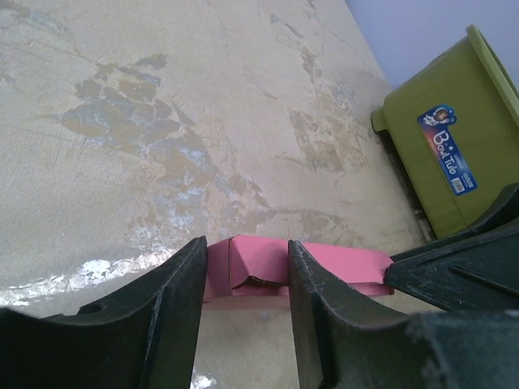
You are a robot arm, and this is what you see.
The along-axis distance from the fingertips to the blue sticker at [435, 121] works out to 27.5cm.
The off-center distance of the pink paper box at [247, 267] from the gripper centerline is 0.1cm to the right.
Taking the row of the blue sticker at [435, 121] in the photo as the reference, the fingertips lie below it.
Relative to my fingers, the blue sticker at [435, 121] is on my right.
